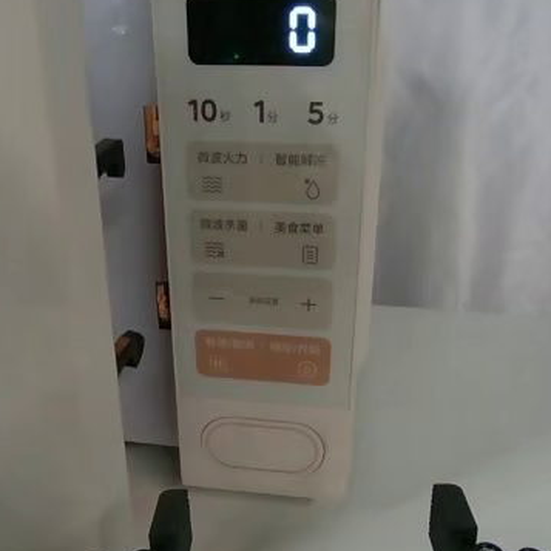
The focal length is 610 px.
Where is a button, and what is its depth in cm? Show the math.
Position in the image: (284, 446)
Edges: (202, 439), (325, 451)
Apparent size = √((325 - 202)² + (451 - 439)²) = 124 px
Physical size ≈ 5.7 cm
Depth = focal length × physical size / apparent size = 610 × 5.7 / 124 = 28.0 cm
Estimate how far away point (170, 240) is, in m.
0.247
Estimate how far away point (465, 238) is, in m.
0.586
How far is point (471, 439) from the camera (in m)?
0.356
